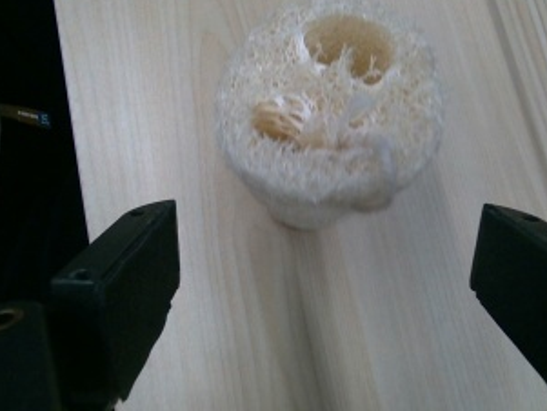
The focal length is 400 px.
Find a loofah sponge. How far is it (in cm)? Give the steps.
Pixel: (328, 104)
Endpoints: (243, 181), (419, 35)
Span in pixels = sqrt((419 - 243)^2 + (181 - 35)^2) = 229 px
Real span: about 5.9 cm
Distance = focal length * real span / span in pixels = 400 * 5.9 / 229 = 10.3 cm
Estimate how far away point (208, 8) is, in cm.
19.0
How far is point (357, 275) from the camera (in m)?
0.17
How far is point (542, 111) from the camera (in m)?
0.19
